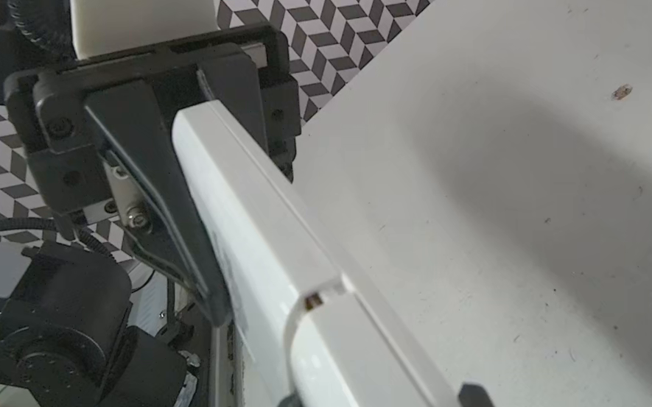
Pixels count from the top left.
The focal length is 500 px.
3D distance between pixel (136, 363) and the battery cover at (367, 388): 34.7 cm
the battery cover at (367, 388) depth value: 7.8 cm
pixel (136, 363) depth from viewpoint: 38.5 cm
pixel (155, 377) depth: 39.3 cm
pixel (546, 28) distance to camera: 37.1 cm
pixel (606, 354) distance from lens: 21.2 cm
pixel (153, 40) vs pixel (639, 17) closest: pixel (153, 40)
